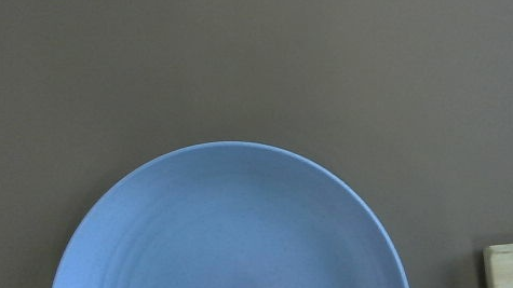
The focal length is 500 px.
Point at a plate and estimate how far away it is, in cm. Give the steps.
Pixel: (223, 221)
Opposite edges: (69, 242), (391, 242)
Span in pixels = 391 - 69 = 322 px
Actual span ~ 19.8 cm
Depth = focal length * actual span / span in pixels = 500 * 19.8 / 322 = 30.7 cm
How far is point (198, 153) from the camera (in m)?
0.315
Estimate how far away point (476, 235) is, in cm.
32.2
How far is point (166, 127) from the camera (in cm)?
34.5
